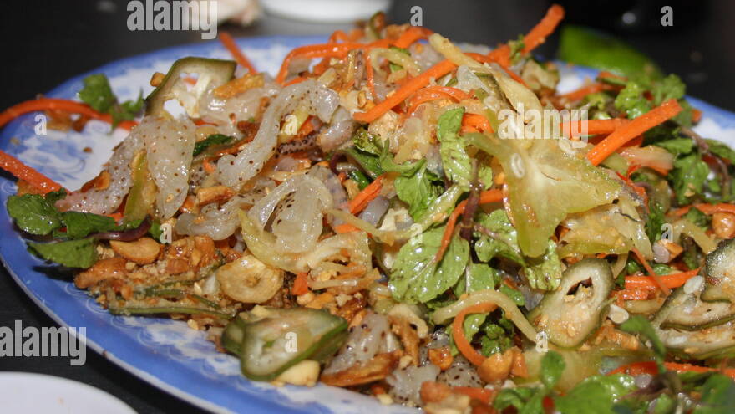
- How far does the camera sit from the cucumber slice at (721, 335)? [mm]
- That's 382 mm.
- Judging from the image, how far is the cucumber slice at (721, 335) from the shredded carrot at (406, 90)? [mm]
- Looks like 105 mm.
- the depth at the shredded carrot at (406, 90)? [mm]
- Close to 400 mm.
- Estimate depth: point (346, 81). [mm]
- 408 mm or so.
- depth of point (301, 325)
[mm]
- Somewhere near 364 mm.
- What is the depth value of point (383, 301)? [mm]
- Looks like 384 mm.
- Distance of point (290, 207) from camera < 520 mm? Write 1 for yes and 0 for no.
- 1
